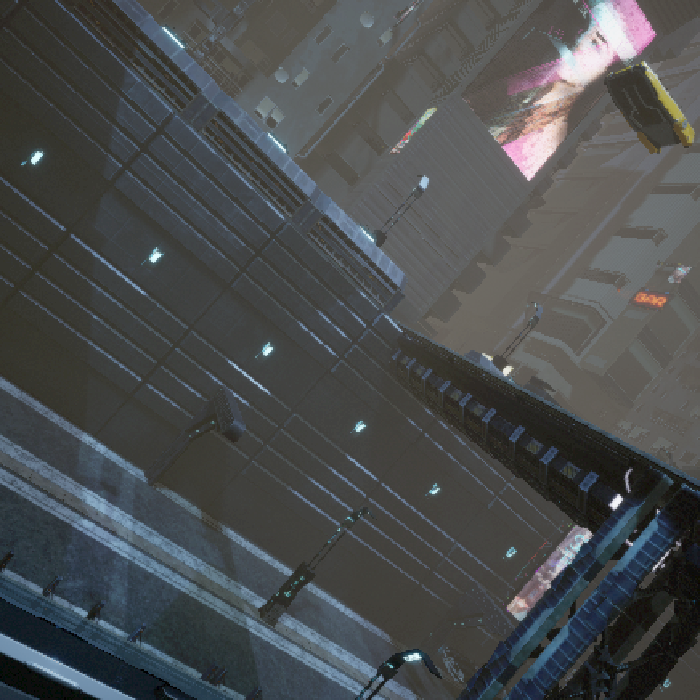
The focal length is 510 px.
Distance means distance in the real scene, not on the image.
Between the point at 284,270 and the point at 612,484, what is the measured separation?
43.9 feet

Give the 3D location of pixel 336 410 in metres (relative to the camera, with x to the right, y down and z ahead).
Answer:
(-0.78, 2.62, 24.29)

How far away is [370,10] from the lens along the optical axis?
31.0 metres

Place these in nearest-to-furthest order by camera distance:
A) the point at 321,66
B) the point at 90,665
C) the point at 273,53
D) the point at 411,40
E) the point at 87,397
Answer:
the point at 90,665 < the point at 87,397 < the point at 321,66 < the point at 273,53 < the point at 411,40

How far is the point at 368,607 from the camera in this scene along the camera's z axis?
28264mm

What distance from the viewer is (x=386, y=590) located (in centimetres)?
2834

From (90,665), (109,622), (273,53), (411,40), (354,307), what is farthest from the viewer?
(411,40)

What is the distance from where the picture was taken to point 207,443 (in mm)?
22246

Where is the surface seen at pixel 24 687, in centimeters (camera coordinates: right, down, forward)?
(-299, 305, 476)

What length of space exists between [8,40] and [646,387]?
5870cm

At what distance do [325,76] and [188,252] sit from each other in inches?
731

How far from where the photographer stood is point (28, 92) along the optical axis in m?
15.9

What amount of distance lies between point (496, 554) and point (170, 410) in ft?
64.5

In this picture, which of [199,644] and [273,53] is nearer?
[199,644]

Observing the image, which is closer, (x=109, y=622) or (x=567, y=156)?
(x=109, y=622)

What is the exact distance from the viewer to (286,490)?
24.3m

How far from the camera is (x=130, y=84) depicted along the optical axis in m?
17.0

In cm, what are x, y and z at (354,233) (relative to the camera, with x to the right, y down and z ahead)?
(8, -530, 2263)

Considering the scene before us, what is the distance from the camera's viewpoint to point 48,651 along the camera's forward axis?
4.94 metres

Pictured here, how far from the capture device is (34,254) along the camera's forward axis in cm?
1755

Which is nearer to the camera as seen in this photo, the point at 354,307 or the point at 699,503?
the point at 699,503

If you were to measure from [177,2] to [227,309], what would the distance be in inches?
794

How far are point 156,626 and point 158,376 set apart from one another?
9.04 meters
